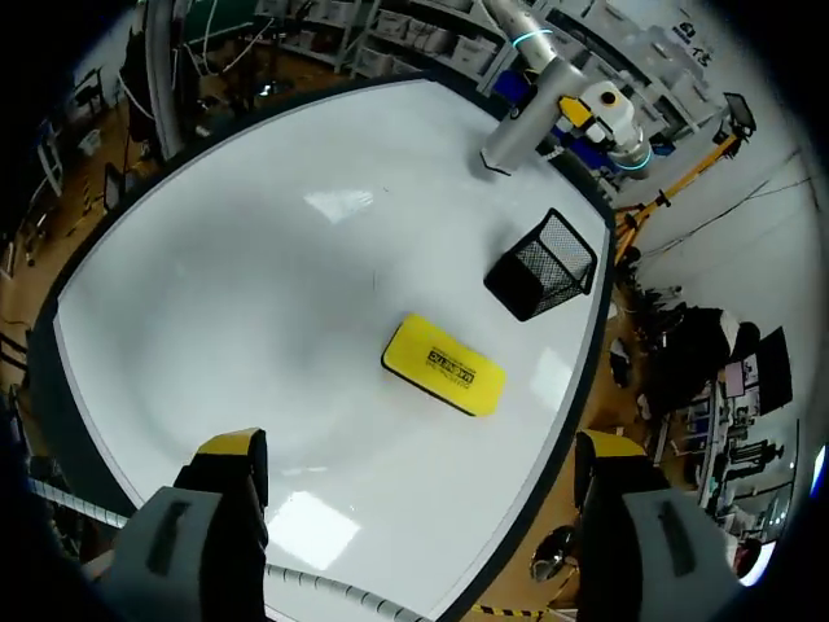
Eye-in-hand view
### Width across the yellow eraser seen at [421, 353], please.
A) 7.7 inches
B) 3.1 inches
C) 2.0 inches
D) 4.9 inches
C) 2.0 inches

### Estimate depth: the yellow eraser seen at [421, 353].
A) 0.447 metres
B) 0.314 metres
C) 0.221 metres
C) 0.221 metres

